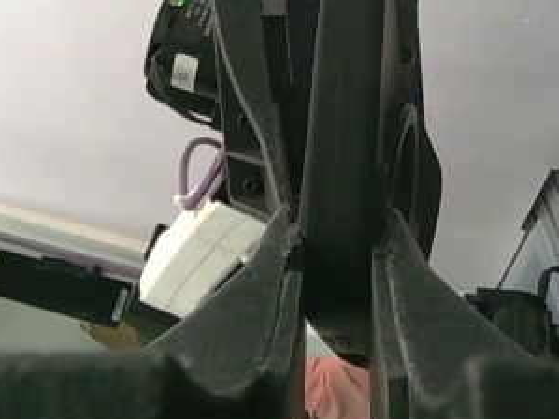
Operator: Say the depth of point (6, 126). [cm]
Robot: 96.2 centimeters
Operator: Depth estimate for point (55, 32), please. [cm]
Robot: 88.4 centimeters
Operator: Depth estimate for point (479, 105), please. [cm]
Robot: 86.4 centimeters
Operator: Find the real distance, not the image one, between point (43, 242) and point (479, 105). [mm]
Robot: 586 millimeters
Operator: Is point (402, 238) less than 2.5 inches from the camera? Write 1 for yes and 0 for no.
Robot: 0
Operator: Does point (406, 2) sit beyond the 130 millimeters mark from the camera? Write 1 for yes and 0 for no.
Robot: 1
